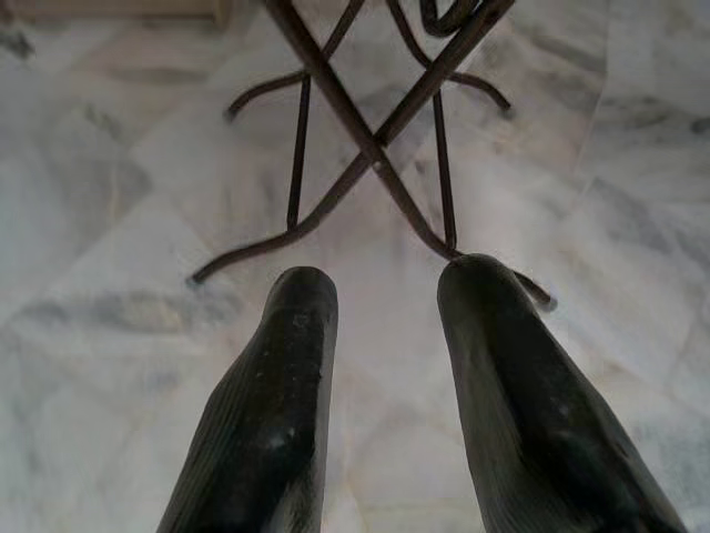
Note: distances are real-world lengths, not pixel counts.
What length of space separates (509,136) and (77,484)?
103.1cm

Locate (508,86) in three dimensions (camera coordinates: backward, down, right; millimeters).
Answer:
(-1077, -432, 361)

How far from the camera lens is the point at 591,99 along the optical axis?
1.056m

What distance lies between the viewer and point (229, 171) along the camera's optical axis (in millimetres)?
934

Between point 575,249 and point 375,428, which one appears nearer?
point 375,428

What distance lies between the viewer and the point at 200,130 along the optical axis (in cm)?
99.1

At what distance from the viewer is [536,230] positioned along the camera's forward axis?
2.897ft

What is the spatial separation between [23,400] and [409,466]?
2.086 ft

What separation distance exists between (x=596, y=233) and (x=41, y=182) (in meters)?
1.128

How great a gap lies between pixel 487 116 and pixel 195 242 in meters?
0.694

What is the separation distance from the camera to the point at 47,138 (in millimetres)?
983

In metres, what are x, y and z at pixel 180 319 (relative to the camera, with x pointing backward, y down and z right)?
(-0.792, 0.093, -0.312)

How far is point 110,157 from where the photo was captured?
958 millimetres

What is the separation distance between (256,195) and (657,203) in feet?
2.673

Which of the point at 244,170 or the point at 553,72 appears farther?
the point at 553,72

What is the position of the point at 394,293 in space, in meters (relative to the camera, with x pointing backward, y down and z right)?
(-0.809, 0.049, 0.065)

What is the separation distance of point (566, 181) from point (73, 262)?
0.990m

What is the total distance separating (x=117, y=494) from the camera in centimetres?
67.7

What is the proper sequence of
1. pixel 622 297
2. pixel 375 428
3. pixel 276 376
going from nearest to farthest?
pixel 276 376
pixel 375 428
pixel 622 297

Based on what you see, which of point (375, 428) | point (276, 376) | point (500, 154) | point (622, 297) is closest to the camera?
point (276, 376)

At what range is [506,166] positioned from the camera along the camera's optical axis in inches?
37.60

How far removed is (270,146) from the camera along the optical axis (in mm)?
965

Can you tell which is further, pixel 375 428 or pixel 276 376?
pixel 375 428
